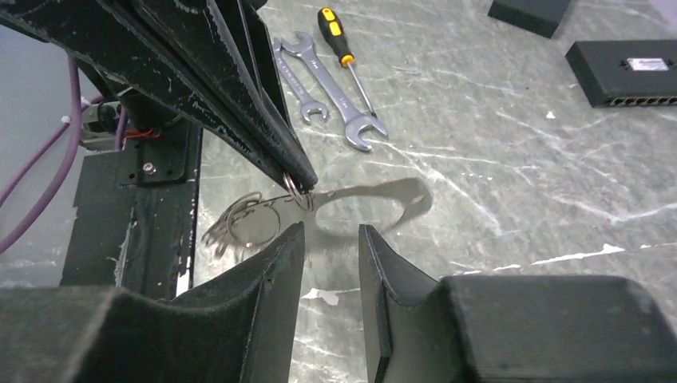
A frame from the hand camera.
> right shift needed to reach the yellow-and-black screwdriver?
No
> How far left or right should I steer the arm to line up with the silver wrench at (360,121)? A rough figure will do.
1 inch to the right
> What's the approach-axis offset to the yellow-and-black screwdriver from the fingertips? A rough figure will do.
16 inches
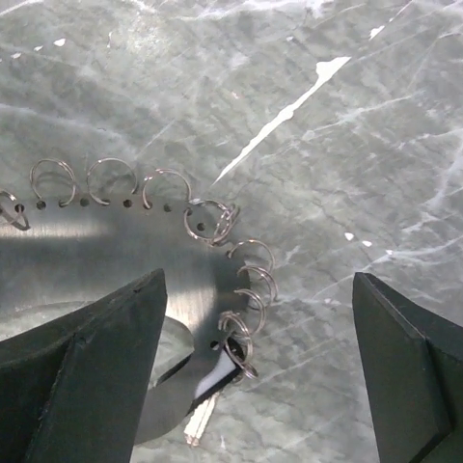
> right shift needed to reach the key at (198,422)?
No
